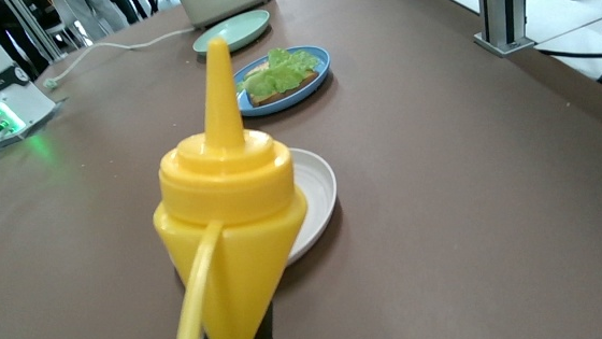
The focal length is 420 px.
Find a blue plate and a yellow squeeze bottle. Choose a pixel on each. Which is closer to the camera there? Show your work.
Blue plate: at (305, 92), depth ≈ 62.8 cm
Yellow squeeze bottle: at (233, 201), depth ≈ 10.6 cm
Comparison: 10.6 < 62.8
Closer: yellow squeeze bottle
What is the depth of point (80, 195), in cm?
68.6
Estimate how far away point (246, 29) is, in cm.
100.4
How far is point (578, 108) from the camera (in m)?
0.425
